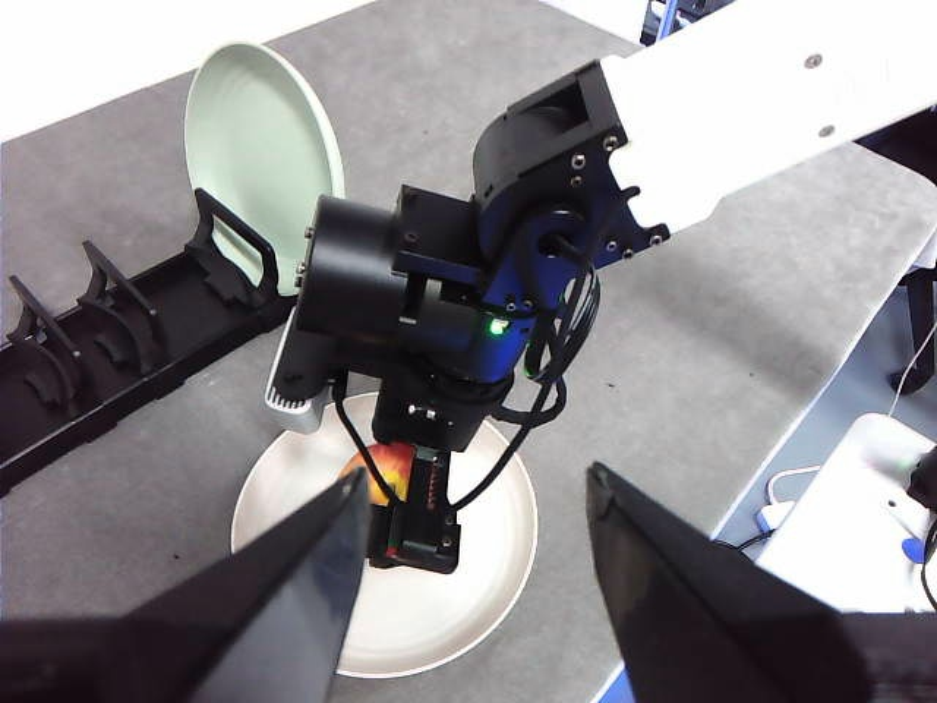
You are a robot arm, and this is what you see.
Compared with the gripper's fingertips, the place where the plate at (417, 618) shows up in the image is lower.
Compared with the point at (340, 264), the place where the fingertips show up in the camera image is lower.
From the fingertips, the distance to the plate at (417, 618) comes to 325 mm.
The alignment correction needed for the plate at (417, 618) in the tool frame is 39 mm to the left and 234 mm down.
